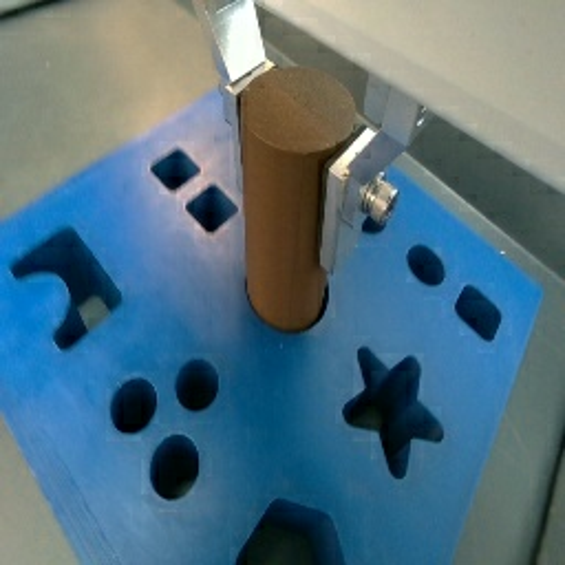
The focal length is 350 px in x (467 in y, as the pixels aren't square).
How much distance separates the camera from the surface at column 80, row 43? 0.345 metres
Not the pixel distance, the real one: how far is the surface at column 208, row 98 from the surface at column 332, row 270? 0.159 metres
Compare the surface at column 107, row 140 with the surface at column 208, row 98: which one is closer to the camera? the surface at column 208, row 98
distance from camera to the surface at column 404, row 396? 0.171 metres
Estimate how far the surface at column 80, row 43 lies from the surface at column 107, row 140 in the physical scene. 0.124 metres
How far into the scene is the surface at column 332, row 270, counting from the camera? 0.130 metres
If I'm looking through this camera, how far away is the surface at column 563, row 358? 0.240 metres
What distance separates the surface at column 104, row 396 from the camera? 0.141 metres
